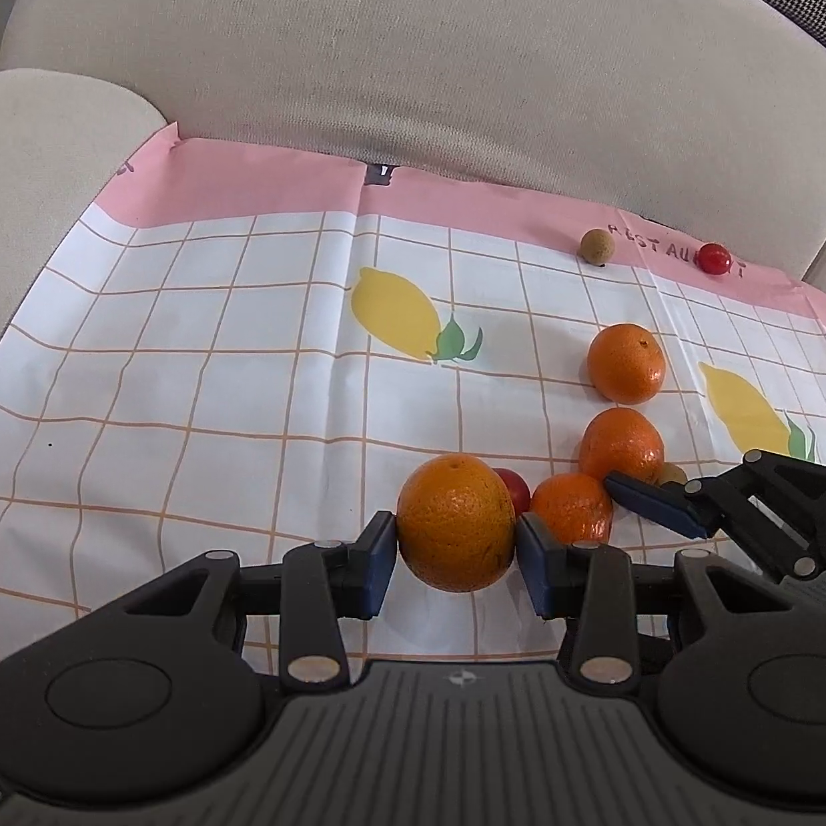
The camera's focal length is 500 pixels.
With x increasing rightward, is the step dx from the backrest at (x=650, y=88) to the image centre positive?
no
Which direction should a lid resting on the orange at (x=453, y=507) be shifted in the image to cover the backrest at (x=650, y=88) instead, left or right?
right
If an editor dragged the two together until they overlapped, respecting occlusion by depth, which of the backrest at (x=650, y=88) or the orange at (x=453, y=507) would stay fully visible?
the orange
Would `dist(the orange at (x=453, y=507)) < dist(the backrest at (x=650, y=88))` evaluate to true, with dist measured from the camera?
yes
If a loop walks image rows from top to bottom, which of the orange at (x=453, y=507) or the yellow fruit at (x=390, y=305) does it hit last?
the orange
If detections are sorted by top-left-origin y in ascending order, which comes first, the orange at (x=453, y=507) or the yellow fruit at (x=390, y=305)?
the yellow fruit
